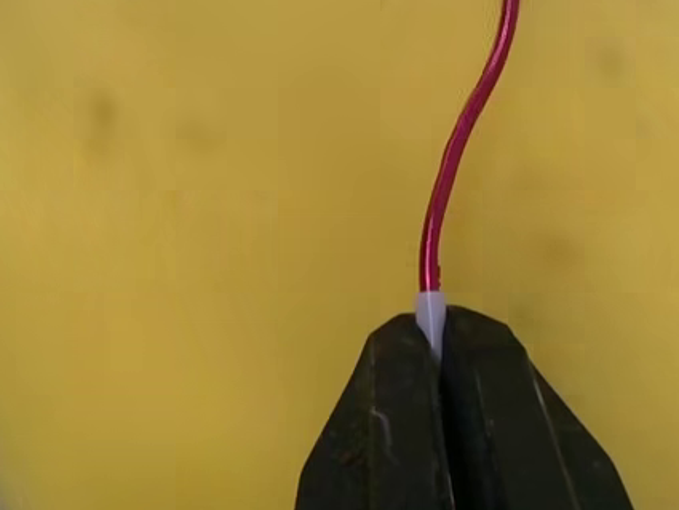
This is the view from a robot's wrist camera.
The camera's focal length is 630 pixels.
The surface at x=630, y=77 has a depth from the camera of 0.122 m.
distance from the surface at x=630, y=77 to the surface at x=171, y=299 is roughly 0.099 m
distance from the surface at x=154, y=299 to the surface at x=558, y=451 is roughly 0.075 m
